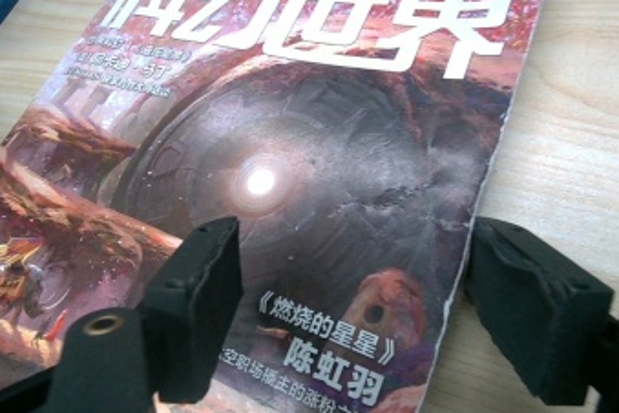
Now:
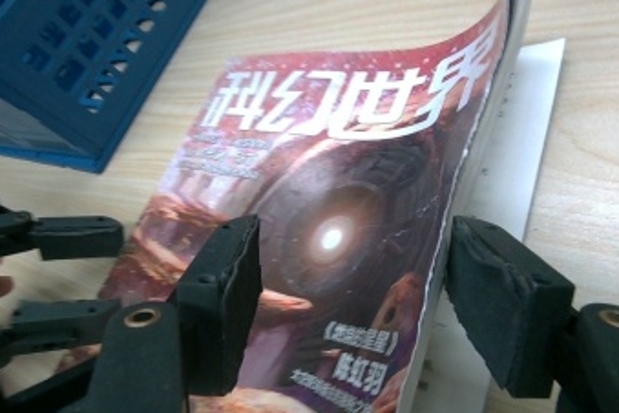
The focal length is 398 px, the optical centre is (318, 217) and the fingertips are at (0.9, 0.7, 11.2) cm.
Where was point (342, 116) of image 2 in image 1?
[281, 28]
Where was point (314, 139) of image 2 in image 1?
[245, 54]
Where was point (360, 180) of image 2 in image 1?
[300, 112]
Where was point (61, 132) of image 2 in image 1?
out of view
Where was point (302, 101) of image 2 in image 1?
[233, 6]
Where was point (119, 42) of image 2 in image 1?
out of view
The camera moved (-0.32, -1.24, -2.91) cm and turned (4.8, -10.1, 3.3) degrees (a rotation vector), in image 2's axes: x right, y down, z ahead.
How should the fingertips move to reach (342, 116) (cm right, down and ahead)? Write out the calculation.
In image 1: (281, 28)
Lens distortion: small
Corrected for the turn = (281, 28) rotated by (-4.8, 10.1, -3.3) degrees = (342, 68)
Disparity in y = 68 - 116 = -48 px
Pixels from centre = 68 - 217 = -149 px
Depth = (focal length × move down - pixels from centre × move ahead) / disparity = (398 × (-1.24) - (-149) × (-2.91)) / (-48) = (-493.52 - 433.59) / (-48) = -927.11 / (-48) = 19.3 cm
Right of the camera = (x - centre x) × depth / focal length = (342 - 318) × 19.3 / 398 = 1.2 cm
Down from the camera = (y - centre y) × depth / focal length = (116 - 217) × 19.3 / 398 = -4.9 cm
Offset = (right, down, depth) - fingertips = (1.2, -4.9, 19.3) - (0.9, 0.7, 11.2) = (0.3, -5.6, 8.1) cm
Is that point where the fingertips would close? no
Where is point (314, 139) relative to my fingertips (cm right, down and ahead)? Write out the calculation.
In image 1: (245, 54)
Lens distortion: small
Corrected for the turn = (245, 54) rotated by (-4.8, 10.1, -3.3) degrees = (309, 97)
Disparity in y = 97 - 139 = -42 px
Pixels from centre = 97 - 217 = -120 px
Depth = (focal length × move down - pixels from centre × move ahead) / disparity = (398 × (-1.24) - (-120) × (-2.91)) / (-42) = (-493.52 - 349.2) / (-42) = -842.72 / (-42) = 20.1 cm
Right of the camera = (x - centre x) × depth / focal length = (314 - 318) × 20.1 / 398 = -0.2 cm
Down from the camera = (y - centre y) × depth / focal length = (139 - 217) × 20.1 / 398 = -3.9 cm
Offset = (right, down, depth) - fingertips = (-0.2, -3.9, 20.1) - (0.9, 0.7, 11.2) = (-1.1, -4.6, 8.9) cm
Is that point where the fingertips would close? no
